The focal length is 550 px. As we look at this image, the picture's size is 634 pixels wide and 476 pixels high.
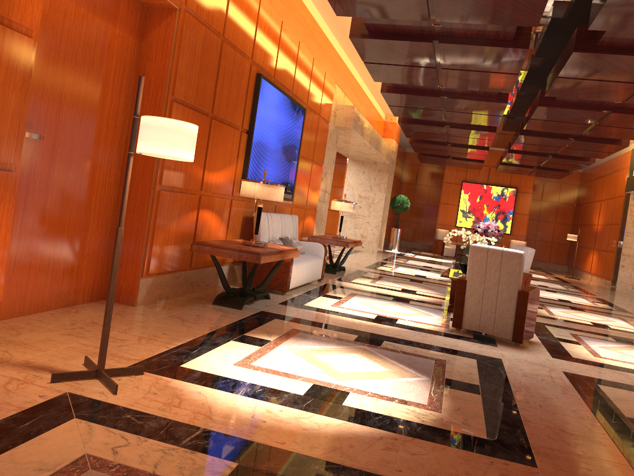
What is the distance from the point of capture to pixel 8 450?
6.92 ft

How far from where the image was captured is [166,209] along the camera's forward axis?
5022 mm

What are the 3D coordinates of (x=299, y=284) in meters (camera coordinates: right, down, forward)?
(-0.22, 0.88, 7.05)

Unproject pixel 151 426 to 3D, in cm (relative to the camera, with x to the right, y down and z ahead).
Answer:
(-75, 96, 249)

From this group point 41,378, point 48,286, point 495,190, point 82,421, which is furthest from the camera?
point 495,190

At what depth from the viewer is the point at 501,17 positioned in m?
5.59

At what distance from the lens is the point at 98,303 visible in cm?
476

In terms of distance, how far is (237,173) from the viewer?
254 inches

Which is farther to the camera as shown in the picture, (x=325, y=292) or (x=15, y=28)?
(x=325, y=292)

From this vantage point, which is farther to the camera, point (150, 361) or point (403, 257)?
point (403, 257)

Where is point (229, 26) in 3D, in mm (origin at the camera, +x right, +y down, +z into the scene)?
(-910, -1961, 5698)

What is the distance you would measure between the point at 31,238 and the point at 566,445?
374cm

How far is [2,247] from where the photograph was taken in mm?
3264

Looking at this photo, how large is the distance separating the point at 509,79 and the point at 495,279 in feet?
11.5

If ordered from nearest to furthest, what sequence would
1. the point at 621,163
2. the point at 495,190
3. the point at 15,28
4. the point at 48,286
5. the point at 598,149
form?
the point at 15,28 → the point at 48,286 → the point at 598,149 → the point at 621,163 → the point at 495,190

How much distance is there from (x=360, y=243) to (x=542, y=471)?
7.55 metres

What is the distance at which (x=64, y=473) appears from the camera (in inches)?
78.8

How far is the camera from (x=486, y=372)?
4.35 metres

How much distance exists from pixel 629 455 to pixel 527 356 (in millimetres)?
2151

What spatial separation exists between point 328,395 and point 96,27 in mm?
3292

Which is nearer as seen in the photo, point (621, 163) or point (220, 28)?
point (220, 28)

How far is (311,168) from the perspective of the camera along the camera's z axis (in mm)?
9456

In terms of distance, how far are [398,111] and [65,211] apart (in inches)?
321
